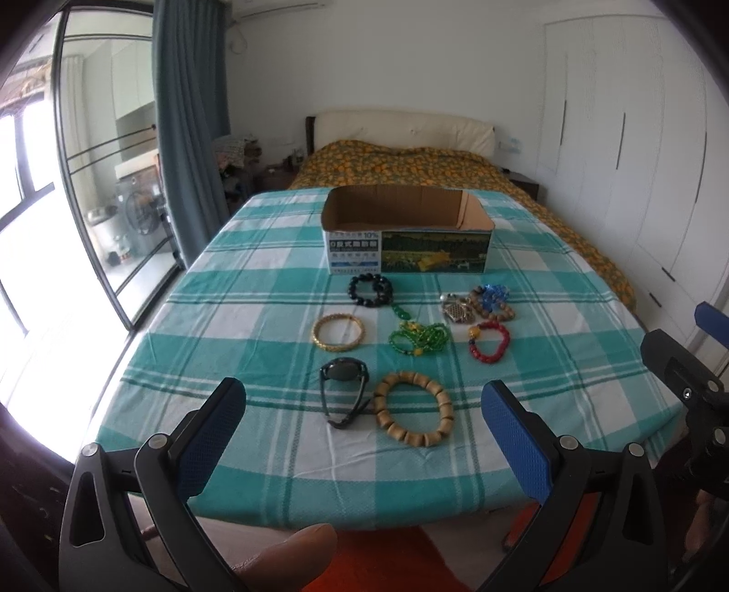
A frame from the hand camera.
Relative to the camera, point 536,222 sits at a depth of 66 centimetres.
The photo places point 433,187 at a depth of 56 centimetres.
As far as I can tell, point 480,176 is 201 centimetres from the camera.
